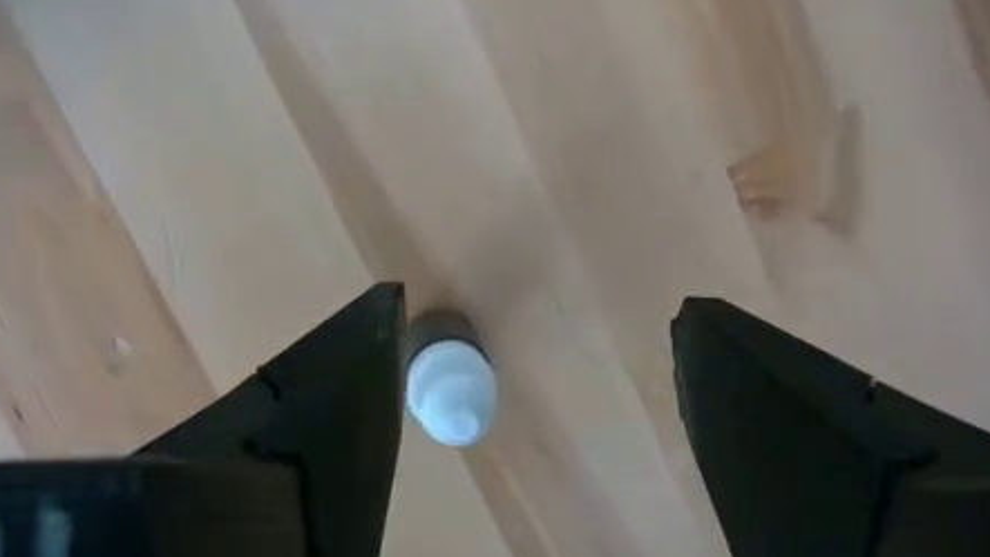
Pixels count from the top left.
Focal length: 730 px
Along the approach axis only, how far from the fingertips to the small bottle? Tell me briefly.
Answer: 2.2 centimeters.
I need to point straight at the small bottle. How much left/right, how much up/down? Answer in a sentence.
Answer: Jog 1.7 centimeters left and 2.3 centimeters down.
